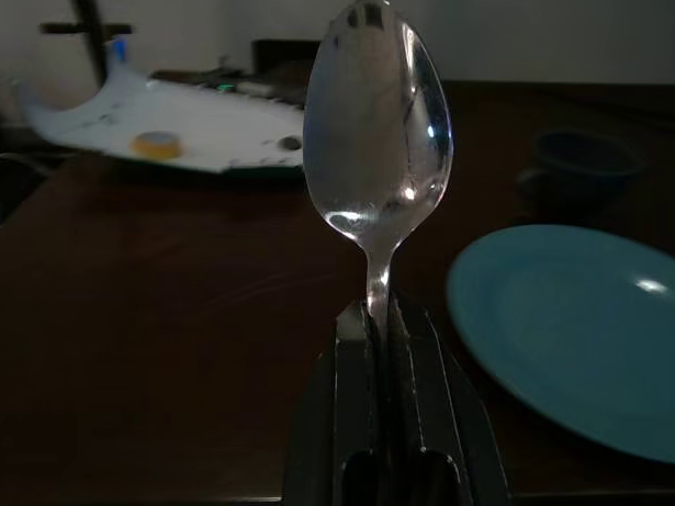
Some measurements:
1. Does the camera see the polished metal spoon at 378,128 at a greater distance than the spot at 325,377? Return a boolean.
True
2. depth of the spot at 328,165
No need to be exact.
13 cm
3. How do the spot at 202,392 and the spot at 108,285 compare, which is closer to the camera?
The spot at 202,392
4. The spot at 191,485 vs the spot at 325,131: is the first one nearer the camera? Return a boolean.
False
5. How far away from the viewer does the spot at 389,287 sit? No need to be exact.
11 cm
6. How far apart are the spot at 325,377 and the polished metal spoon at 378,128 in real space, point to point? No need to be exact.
7 cm
